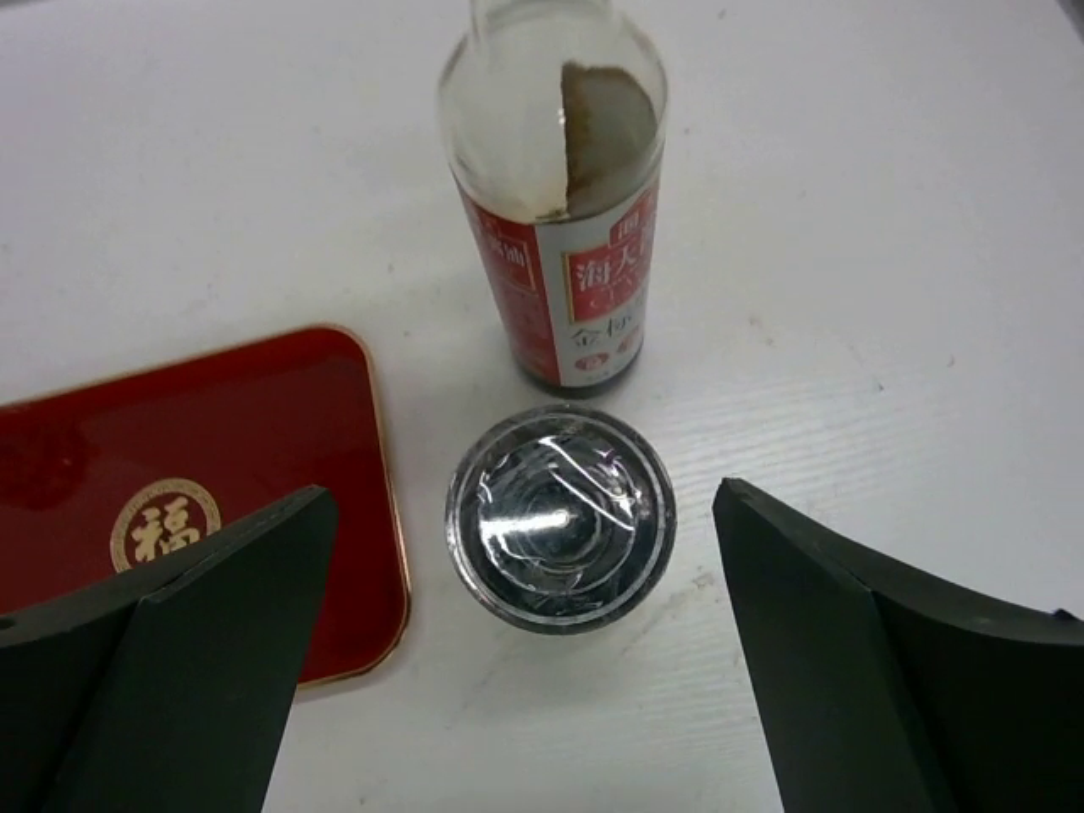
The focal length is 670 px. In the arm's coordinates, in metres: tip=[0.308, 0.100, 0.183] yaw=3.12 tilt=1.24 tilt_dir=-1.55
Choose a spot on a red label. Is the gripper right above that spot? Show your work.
Red label: at (603, 278)
Spot straight below the gripper: (539, 525)
Gap right in the image ≈ 0.020 m
Gap up in the image ≈ 0.082 m
Image right, in the arm's axes = (cos(yaw), sin(yaw)) = (cos(3.12), sin(3.12)) = (-1.000, 0.022)
Image up, in the arm's axes = (-sin(yaw), cos(yaw)) = (-0.022, -1.000)
Move = gap right × image right + gap up × image up = 0.020 × (-1.000, 0.022) + 0.082 × (-0.022, -1.000) = (-0.022, -0.082) m
Goal = tip + move = (0.308, 0.100) + (-0.022, -0.082) = (0.286, 0.018) m
Distance to move = √((-0.022)² + (-0.082)²) = 0.085 m
Lined up (within 0.02 m)? 0.085 ≥ 0.02, so no
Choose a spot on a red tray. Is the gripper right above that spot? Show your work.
Red tray: at (122, 470)
Spot straight below the gripper: (539, 525)
Gap right in the image ≈ -0.227 m
Gap up in the image ≈ 0.058 m
Image right, in the arm's axes = (cos(yaw), sin(yaw)) = (cos(3.12), sin(3.12)) = (-1.000, 0.022)
Image up, in the arm's axes = (-sin(yaw), cos(yaw)) = (-0.022, -1.000)
Move = gap right × image right + gap up × image up = -0.227 × (-1.000, 0.022) + 0.058 × (-0.022, -1.000) = (0.226, -0.063) m
Goal = tip + move = (0.308, 0.100) + (0.226, -0.063) = (0.534, 0.037) m
Distance to move = √(0.226² + (-0.063)²) = 0.235 m
Lined up (within 0.02 m)? 0.235 ≥ 0.02, so no
